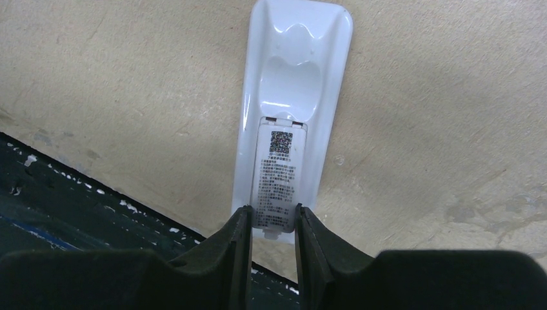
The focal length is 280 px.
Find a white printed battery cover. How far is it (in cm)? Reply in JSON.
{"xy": [282, 132], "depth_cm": 13.8}
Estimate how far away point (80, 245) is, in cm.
21.2
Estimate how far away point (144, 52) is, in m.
0.159
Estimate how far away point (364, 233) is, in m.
0.181
